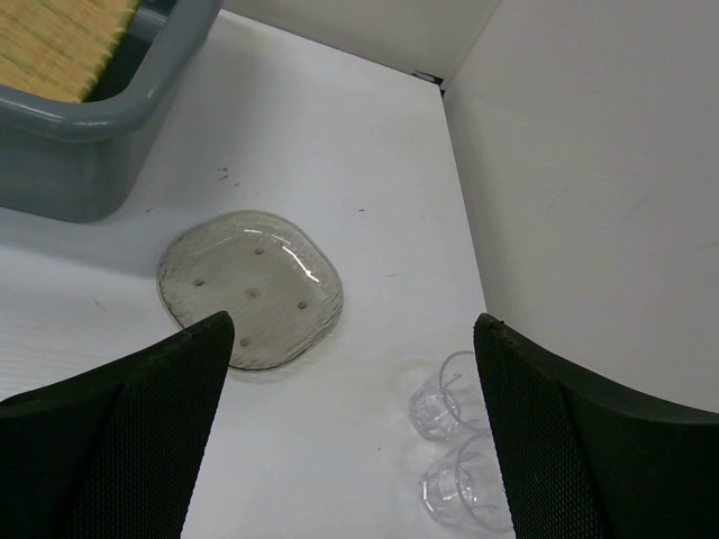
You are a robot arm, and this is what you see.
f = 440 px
point <499, 448> depth estimate - 4.8 inches
further back: point <58, 35> or point <155, 419> - point <58, 35>
point <430, 92> ↔ point <155, 419> distance - 26.4 inches
Euclidean distance point <58, 35> to point <598, 117> - 19.5 inches
depth of point <45, 323> - 12.1 inches
nearer to lens (point <430, 92> / point <249, 215>) - point <249, 215>
